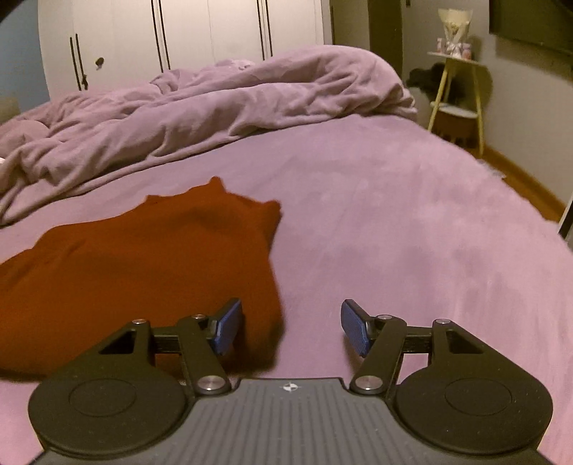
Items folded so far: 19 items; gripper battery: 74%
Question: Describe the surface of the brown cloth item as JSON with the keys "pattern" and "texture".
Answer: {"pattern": "plain", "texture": "soft fabric with slight wrinkles"}

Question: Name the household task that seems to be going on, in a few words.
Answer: folding laundry on a bed

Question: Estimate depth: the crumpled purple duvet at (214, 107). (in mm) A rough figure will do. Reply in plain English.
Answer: Looks like 506mm.

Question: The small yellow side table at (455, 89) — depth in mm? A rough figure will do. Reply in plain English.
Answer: Estimated at 1708mm.

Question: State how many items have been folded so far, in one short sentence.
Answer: So far, 19 items have been folded.

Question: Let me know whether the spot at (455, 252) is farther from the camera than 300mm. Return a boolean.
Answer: False

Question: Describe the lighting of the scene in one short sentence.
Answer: The scene is lit fairly evenly, with soft shadows.

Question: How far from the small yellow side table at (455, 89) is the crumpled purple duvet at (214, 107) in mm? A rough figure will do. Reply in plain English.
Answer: ~2233mm

